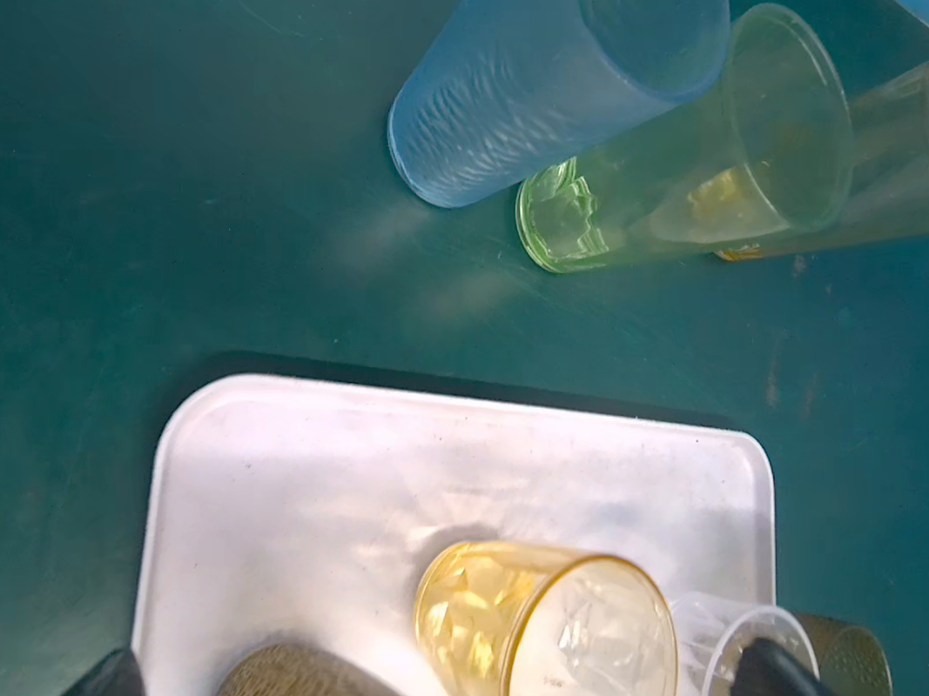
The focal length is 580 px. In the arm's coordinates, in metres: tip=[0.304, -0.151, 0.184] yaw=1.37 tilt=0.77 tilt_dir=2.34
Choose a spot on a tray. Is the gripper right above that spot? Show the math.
Tray: at (319, 486)
Where the gripper would land: (233, 526)
Offset right in the picture ≈ 0.036 m
Offset up in the picture ≈ 0.012 m
Picture right, in the arm's axes = (cos(yaw), sin(yaw)) = (cos(1.37), sin(1.37)) = (0.199, 0.980)
Picture up, in the arm's axes = (-sin(yaw), cos(yaw)) = (-0.980, 0.199)
Move = offset right × picture right + offset up × picture up = 0.036 × (0.199, 0.980) + 0.012 × (-0.980, 0.199) = (-0.005, 0.038) m
Target = tip + move = (0.304, -0.151) + (-0.005, 0.038) = (0.299, -0.113) m
Length of the move = √((-0.005)² + 0.038²) = 0.038 m
Lined up (within 0.02 m)? 0.038 ≥ 0.02, so no
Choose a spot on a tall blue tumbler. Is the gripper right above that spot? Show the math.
Tall blue tumbler: at (580, 40)
Where the gripper would land: (233, 526)
Offset right in the picture ≈ 0.068 m
Offset up in the picture ≈ 0.143 m
Picture right, in the arm's axes = (cos(yaw), sin(yaw)) = (cos(1.37), sin(1.37)) = (0.199, 0.980)
Picture up, in the arm's axes = (-sin(yaw), cos(yaw)) = (-0.980, 0.199)
Move = offset right × picture right + offset up × picture up = 0.068 × (0.199, 0.980) + 0.143 × (-0.980, 0.199) = (-0.127, 0.095) m
Target = tip + move = (0.304, -0.151) + (-0.127, 0.095) = (0.177, -0.056) m
Length of the move = √((-0.127)² + 0.095²) = 0.159 m
Lined up (within 0.02 m)? 0.159 ≥ 0.02, so no
